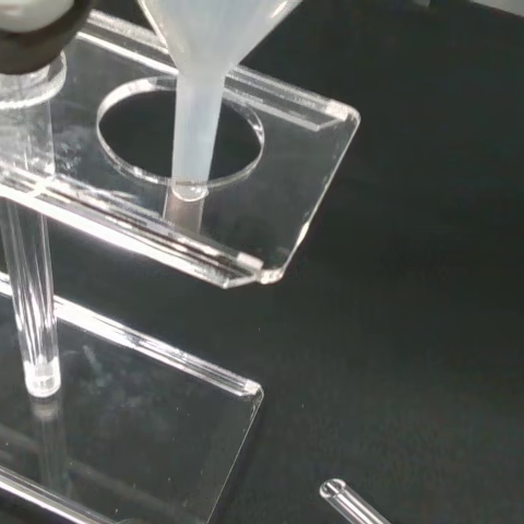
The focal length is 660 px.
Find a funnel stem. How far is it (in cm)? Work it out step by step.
Position in the image: (195, 157)
Edge pixels: (175, 135), (215, 137)
Size in pixels = sqrt((215 - 175)^2 + (137 - 135)^2) = 40 px
Actual size ≈ 1.0 cm
Depth = focal length * actual size / size in pixels = 660 * 1.0 / 40 = 16.5 cm
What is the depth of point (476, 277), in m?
0.426
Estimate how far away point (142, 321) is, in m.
0.363
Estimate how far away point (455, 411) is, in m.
0.358
